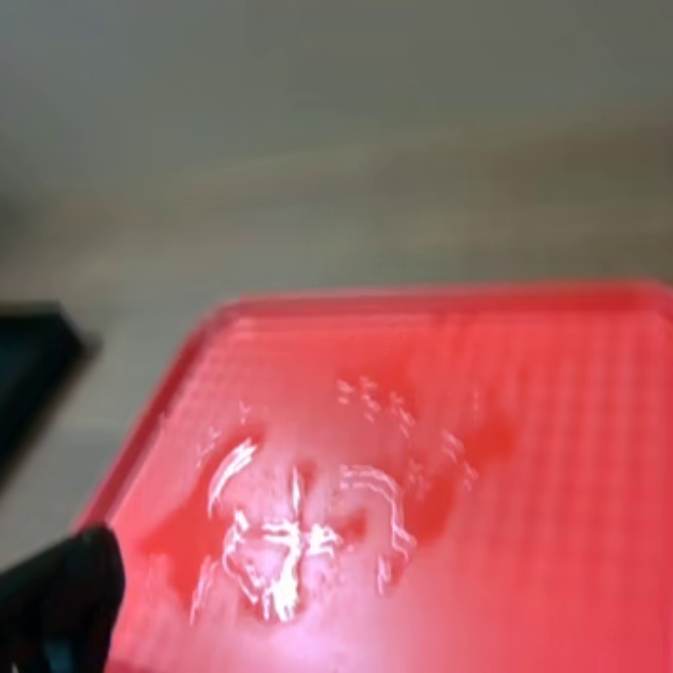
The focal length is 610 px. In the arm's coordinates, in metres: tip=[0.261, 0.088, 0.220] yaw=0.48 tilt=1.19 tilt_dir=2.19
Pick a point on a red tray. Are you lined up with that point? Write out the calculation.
Red tray: pixel (404, 496)
Going straight down, the gripper lands: below the picture
Gap right in the picture ≈ -0.085 m
Gap up in the picture ≈ 0.139 m
Picture right, in the arm's axes = (cos(yaw), sin(yaw)) = (cos(0.48), sin(0.48)) = (0.887, 0.462)
Picture up, in the arm's axes = (-sin(yaw), cos(yaw)) = (-0.462, 0.887)
Move = gap right * picture right + gap up * picture up = -0.085 * (0.887, 0.462) + 0.139 * (-0.462, 0.887) = (-0.140, 0.084) m
Goal = tip + move = (0.261, 0.088) + (-0.140, 0.084) = (0.121, 0.172) m
Distance to move = sqrt((-0.140)^2 + 0.084^2) = 0.163 m
Lined up (within 0.02 m)? 0.163 >= 0.02, so no
